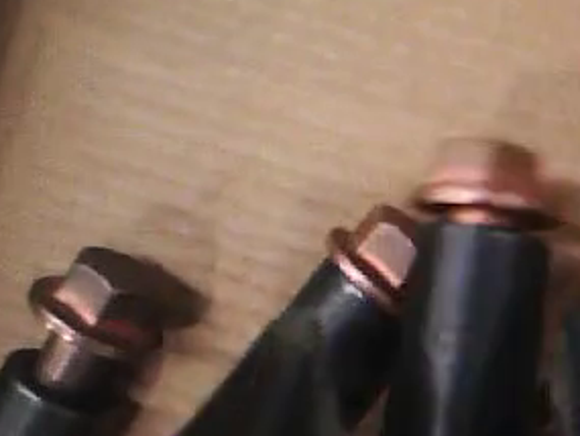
spatial distance the spot at column 292, row 386 to the spot at column 112, row 221 (centimetres) ... 8
the spot at column 112, row 221/the spot at column 292, row 386 farther from lens ... spot at column 112, row 221
dist the spot at column 578, row 265 to the spot at column 304, row 349 (centimetres) ... 6
